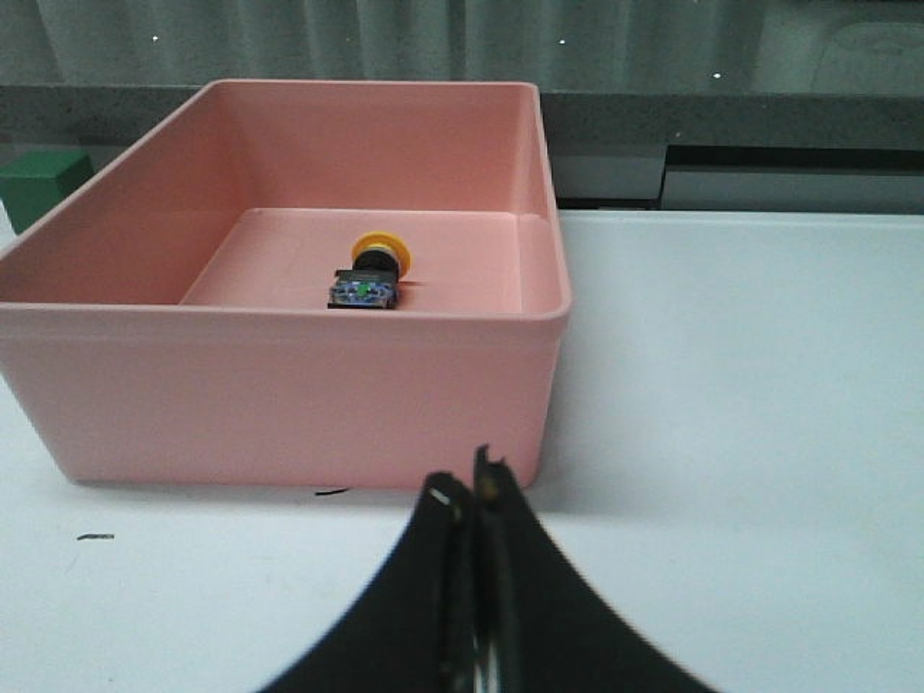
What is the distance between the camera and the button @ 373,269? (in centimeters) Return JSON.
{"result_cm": 43.5}
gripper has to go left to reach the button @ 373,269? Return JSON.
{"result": true}
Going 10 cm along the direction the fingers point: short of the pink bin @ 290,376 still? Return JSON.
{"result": true}
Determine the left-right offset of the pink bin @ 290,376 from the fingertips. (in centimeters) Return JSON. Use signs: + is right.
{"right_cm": -7.0}
